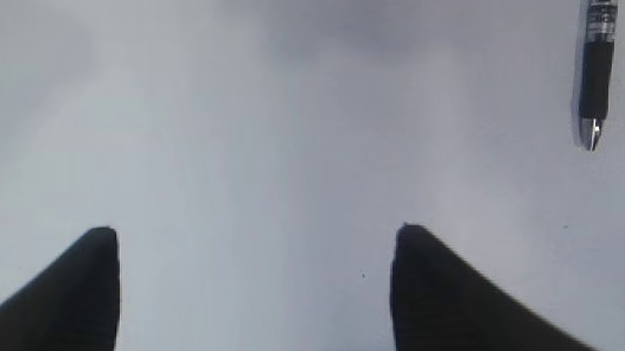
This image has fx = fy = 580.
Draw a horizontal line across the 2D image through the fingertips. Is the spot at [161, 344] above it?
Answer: No.
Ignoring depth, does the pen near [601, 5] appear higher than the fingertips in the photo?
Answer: Yes.
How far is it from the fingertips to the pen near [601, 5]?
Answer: Distance is 25.8 centimetres.
